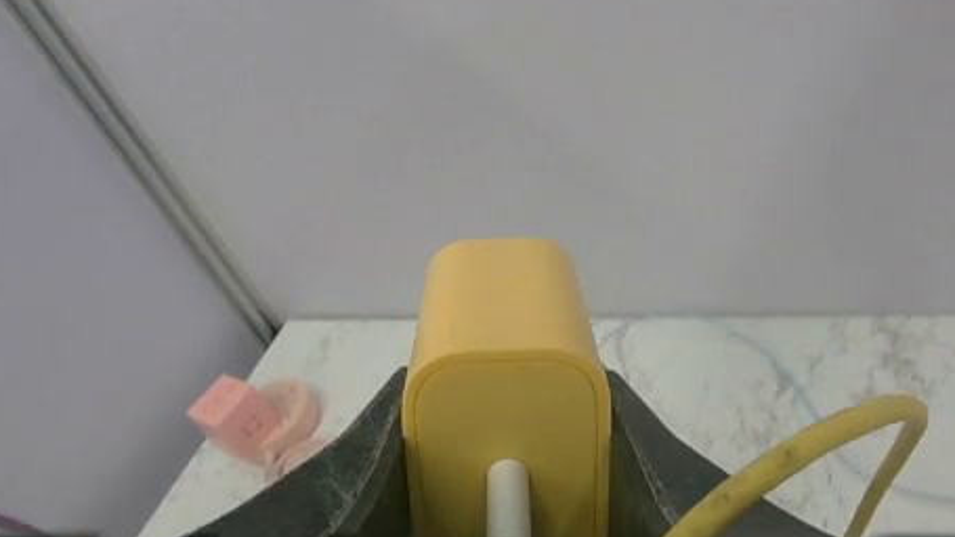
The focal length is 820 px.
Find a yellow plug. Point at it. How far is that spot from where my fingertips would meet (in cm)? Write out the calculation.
Where the fingertips would meet: at (510, 389), depth ≈ 14.9 cm
Yellow plug: at (508, 382), depth ≈ 11.0 cm
Forward = object depth - fingertip depth = 11.0 - 14.9 = -3.9 cm
Right of the fingertips ≈ 0.0 cm
Down from the fingertips ≈ -0.6 cm
Distance = √(forward² + right² + down²) = √((-3.9)² + 0.0² + (-0.6)²) = 3.9 cm
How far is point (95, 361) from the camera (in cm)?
91.0
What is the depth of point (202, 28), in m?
0.803
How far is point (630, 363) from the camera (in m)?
0.833
